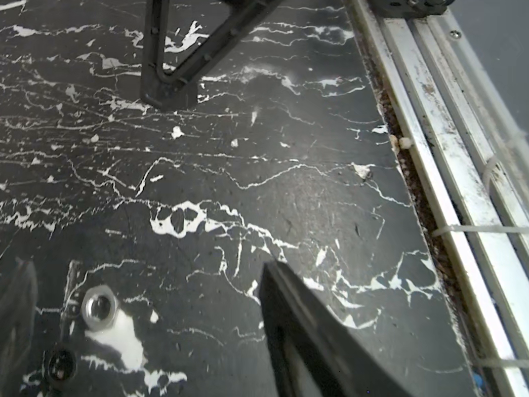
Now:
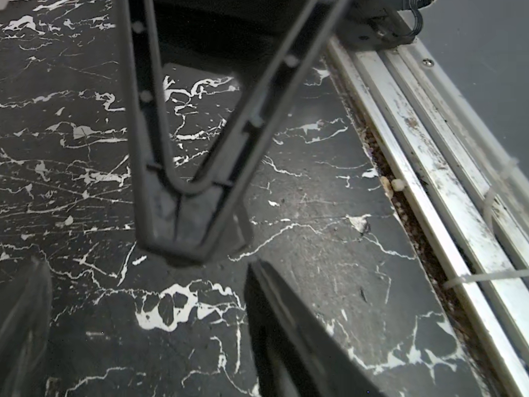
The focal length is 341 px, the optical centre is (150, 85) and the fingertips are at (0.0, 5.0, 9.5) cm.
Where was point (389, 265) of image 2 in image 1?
[385, 209]
